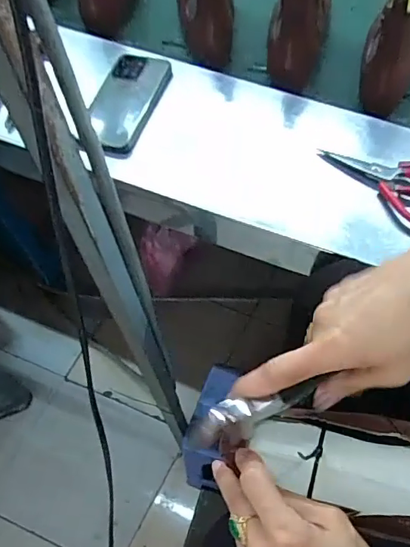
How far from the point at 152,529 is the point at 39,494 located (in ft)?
1.049

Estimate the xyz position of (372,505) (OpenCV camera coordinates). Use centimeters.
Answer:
(11.2, 15.5, 27.9)

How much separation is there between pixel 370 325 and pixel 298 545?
129 millimetres

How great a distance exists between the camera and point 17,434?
130.3 cm

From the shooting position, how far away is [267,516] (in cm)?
24.0

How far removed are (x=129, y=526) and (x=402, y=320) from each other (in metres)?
1.080

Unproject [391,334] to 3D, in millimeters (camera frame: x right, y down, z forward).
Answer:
(106, 37, 258)

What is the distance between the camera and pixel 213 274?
1422mm

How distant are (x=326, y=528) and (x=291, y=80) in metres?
0.737

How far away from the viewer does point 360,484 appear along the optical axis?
287mm

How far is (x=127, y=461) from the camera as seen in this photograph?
3.954 feet

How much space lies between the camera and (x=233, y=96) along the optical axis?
30.35 inches

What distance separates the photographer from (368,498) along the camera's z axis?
28.1cm

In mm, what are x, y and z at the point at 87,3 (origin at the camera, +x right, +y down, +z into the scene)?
(-167, -379, 899)

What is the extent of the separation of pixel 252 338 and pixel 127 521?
66.1 cm

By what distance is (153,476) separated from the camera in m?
1.181

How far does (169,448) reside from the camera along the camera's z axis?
4.034ft

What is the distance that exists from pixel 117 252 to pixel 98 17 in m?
0.492
